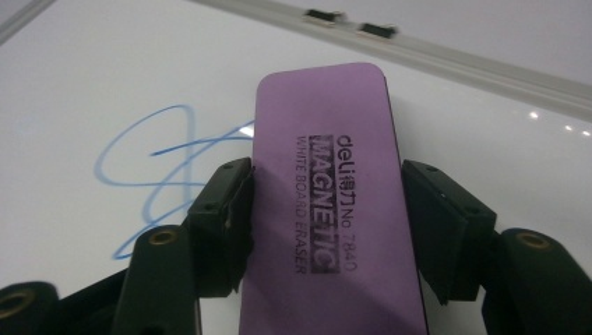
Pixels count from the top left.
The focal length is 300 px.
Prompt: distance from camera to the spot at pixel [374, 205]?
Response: The camera sees the spot at pixel [374, 205] at a depth of 8.2 cm.

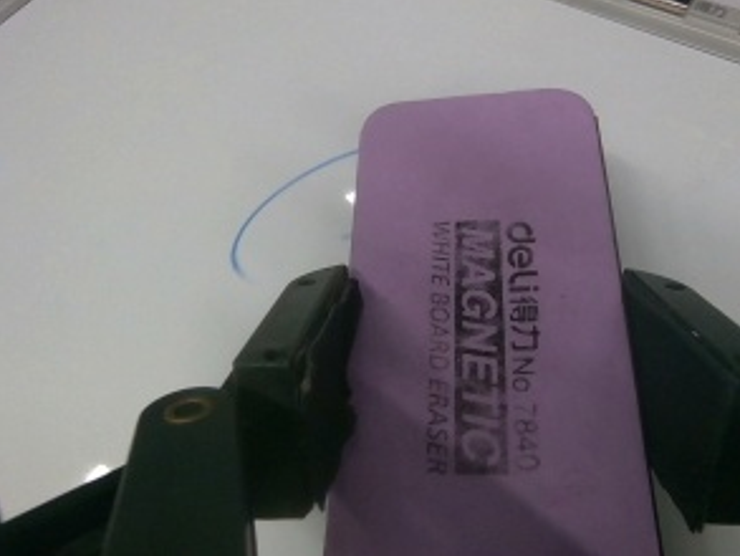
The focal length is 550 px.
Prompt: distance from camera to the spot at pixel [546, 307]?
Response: The camera sees the spot at pixel [546, 307] at a depth of 8.2 cm.

